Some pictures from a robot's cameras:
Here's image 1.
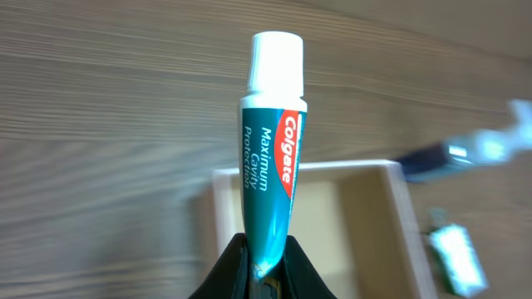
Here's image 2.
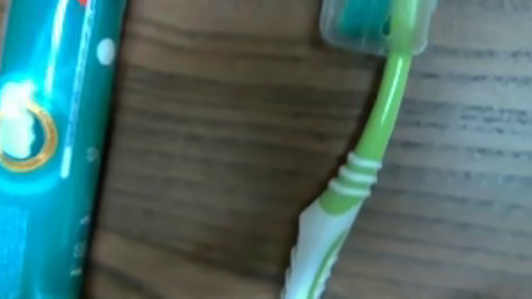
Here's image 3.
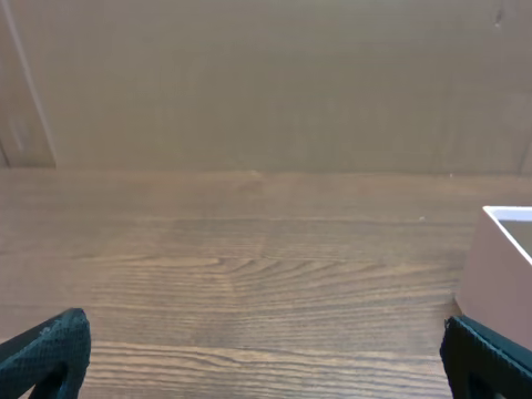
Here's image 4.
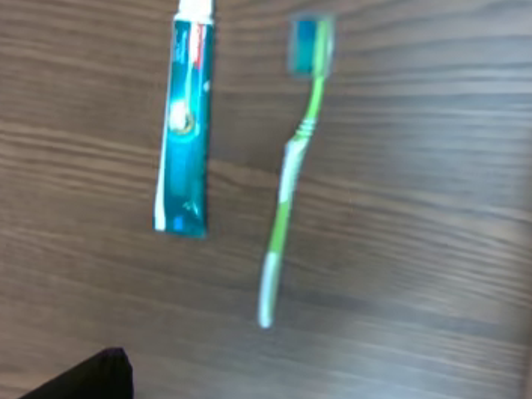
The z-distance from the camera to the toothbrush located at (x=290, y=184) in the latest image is 0.298 m.
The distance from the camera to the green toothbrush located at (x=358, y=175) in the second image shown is 0.128 m.
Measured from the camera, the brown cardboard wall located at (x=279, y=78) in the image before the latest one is 0.549 m away.
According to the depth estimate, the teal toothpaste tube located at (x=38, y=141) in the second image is 0.132 m from the camera.
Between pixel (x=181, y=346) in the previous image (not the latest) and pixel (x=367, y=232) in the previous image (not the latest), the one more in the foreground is pixel (x=181, y=346) in the previous image (not the latest).
